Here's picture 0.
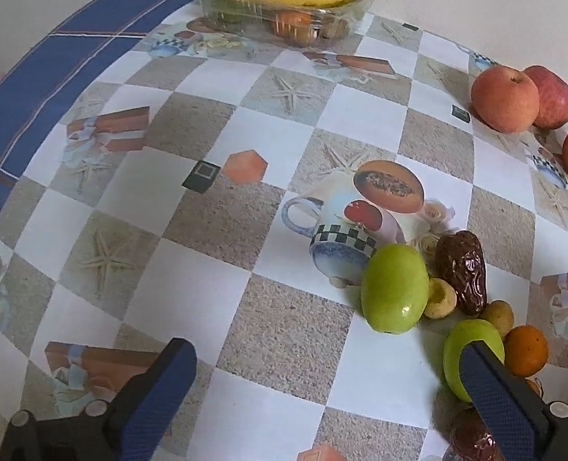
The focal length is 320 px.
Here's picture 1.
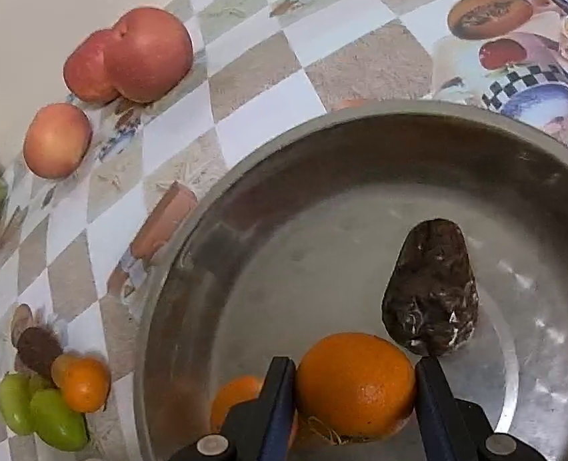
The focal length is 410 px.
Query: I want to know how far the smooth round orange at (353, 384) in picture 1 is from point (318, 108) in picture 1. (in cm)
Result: The vector from the smooth round orange at (353, 384) in picture 1 to point (318, 108) in picture 1 has a length of 16.5 cm.
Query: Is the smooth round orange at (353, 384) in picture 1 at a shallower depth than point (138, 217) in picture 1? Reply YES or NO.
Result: YES
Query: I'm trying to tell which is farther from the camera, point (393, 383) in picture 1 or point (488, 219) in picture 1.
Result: Comparing point (488, 219) in picture 1 and point (393, 383) in picture 1, the more distant object is point (488, 219) in picture 1.
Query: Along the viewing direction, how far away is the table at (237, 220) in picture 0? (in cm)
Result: From the lens, the table at (237, 220) in picture 0 is about 20.6 cm away.
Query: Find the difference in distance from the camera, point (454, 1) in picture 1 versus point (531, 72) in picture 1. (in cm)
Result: With point (531, 72) in picture 1 set to zero depth, point (454, 1) in picture 1 sits at 3.2 cm.
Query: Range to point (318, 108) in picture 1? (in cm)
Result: The scene depth at point (318, 108) in picture 1 is 22.3 cm.
